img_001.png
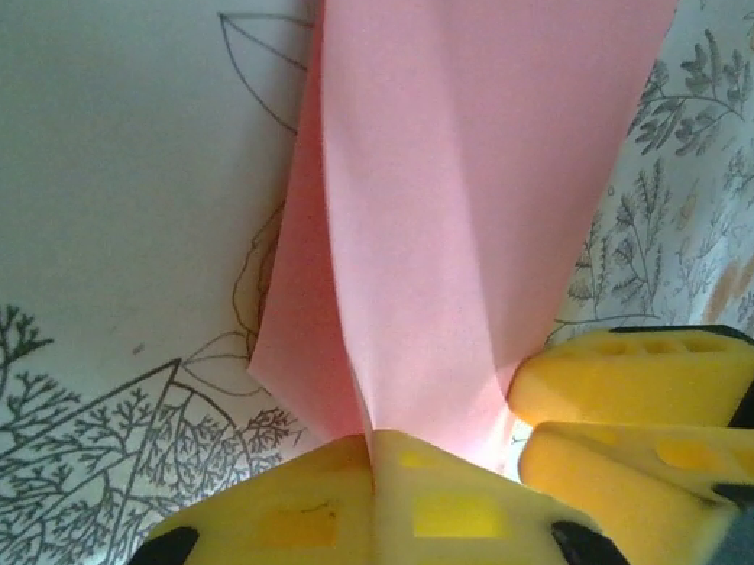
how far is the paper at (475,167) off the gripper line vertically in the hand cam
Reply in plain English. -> Move 4.0 cm up.
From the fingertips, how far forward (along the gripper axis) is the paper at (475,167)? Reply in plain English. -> About 3.4 cm.
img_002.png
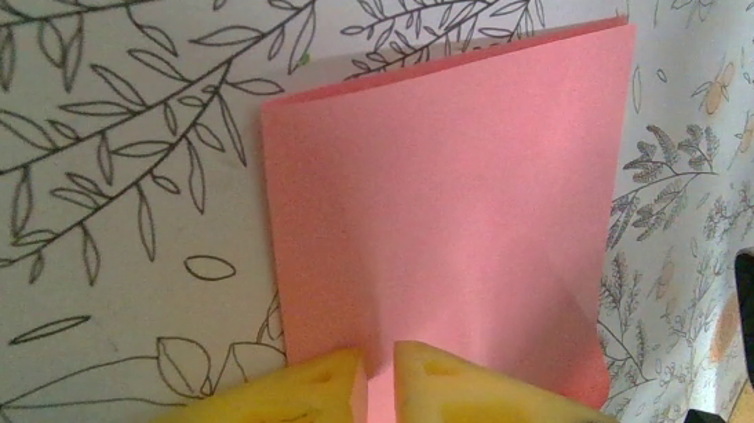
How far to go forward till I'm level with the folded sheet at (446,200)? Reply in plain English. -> Approx. 1.5 cm.
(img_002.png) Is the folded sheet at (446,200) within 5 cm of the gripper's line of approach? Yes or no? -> Yes
